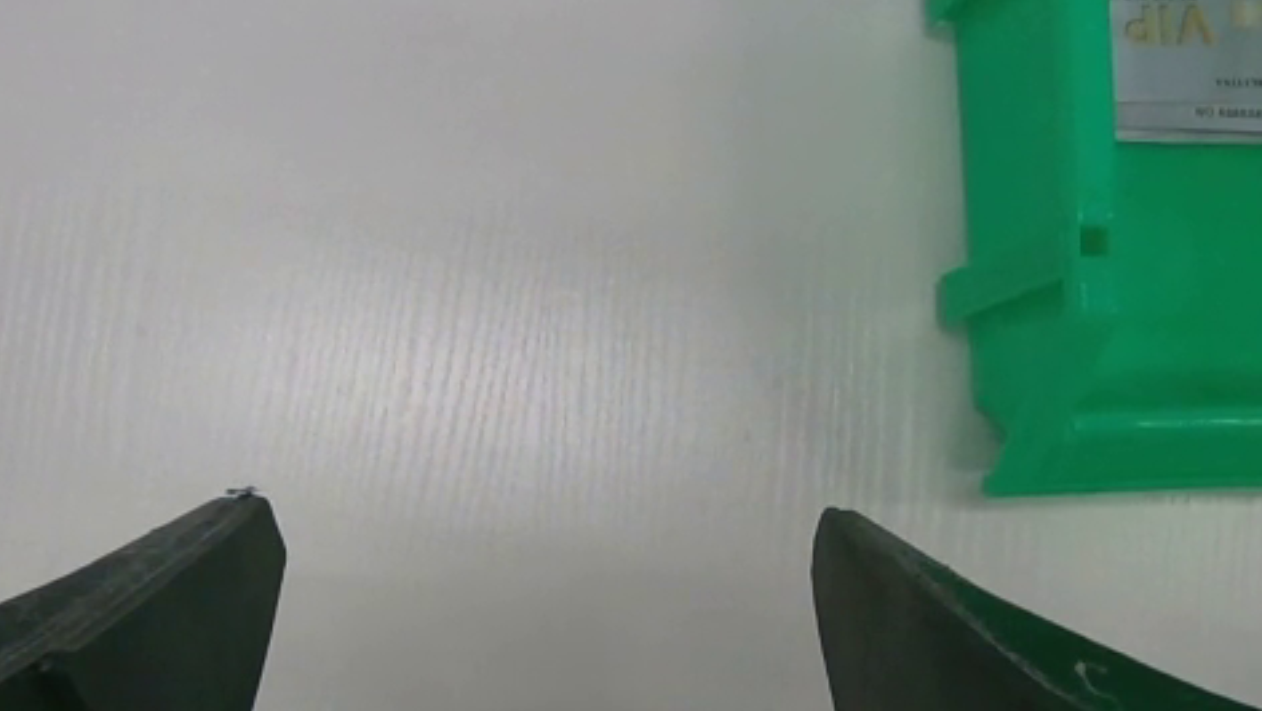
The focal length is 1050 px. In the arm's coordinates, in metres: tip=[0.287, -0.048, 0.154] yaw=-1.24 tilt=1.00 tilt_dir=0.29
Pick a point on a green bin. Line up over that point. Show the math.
Green bin: pixel (1188, 316)
Going straight down, the gripper lands at: (533, 522)
Gap right in the image: about 0.191 m
Gap up in the image: about 0.061 m
Image right, in the arm's axes = (cos(yaw), sin(yaw)) = (cos(-1.24), sin(-1.24)) = (0.325, -0.946)
Image up, in the arm's axes = (-sin(yaw), cos(yaw)) = (0.946, 0.325)
Move = gap right * image right + gap up * image up = 0.191 * (0.325, -0.946) + 0.061 * (0.946, 0.325) = (0.120, -0.161) m
Target = tip + move = (0.287, -0.048) + (0.120, -0.161) = (0.407, -0.209) m
Distance to move = sqrt(0.120^2 + (-0.161)^2) = 0.201 m
Lined up before the move (within 0.02 m)? 0.201 >= 0.02, so no
